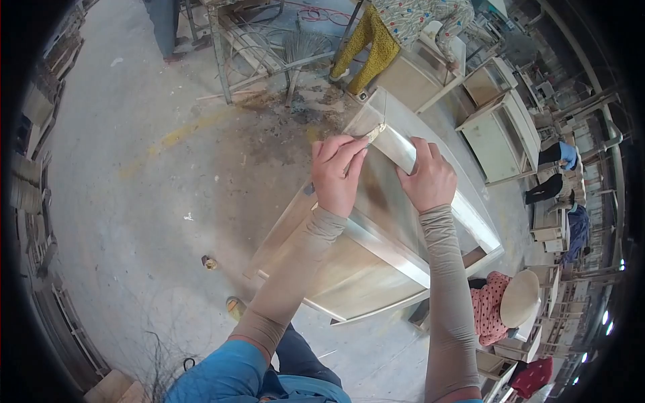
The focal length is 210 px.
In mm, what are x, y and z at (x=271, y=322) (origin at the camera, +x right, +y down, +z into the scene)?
(-87, 200, 268)

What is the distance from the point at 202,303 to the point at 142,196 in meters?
0.807

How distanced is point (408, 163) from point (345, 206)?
125 mm

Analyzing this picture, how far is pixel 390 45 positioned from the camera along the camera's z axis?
880 millimetres

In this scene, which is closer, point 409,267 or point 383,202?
point 409,267

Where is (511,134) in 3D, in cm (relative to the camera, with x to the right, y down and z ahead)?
(190.2, -61.0, 141.8)

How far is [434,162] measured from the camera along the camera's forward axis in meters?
0.277

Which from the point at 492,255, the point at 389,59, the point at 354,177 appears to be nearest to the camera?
the point at 354,177

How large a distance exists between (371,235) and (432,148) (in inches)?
8.31

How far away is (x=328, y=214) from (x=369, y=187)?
26.3 cm

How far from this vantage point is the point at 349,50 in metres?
1.148

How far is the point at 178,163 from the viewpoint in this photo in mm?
1062

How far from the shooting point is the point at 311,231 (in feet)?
0.976

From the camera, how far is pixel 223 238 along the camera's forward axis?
3.597 ft

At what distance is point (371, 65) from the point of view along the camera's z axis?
1.094 m

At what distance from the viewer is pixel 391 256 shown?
0.427 meters

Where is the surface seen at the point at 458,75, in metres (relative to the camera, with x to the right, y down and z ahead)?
(0.887, -0.798, 1.018)

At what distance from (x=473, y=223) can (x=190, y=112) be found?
1596 mm

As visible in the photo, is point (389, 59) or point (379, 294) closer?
point (379, 294)

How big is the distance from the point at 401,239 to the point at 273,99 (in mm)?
1275

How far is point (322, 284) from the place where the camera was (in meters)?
0.585

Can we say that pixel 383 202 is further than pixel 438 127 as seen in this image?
No

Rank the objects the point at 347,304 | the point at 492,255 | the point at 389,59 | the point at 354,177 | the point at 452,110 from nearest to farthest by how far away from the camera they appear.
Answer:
the point at 354,177 → the point at 492,255 → the point at 347,304 → the point at 389,59 → the point at 452,110
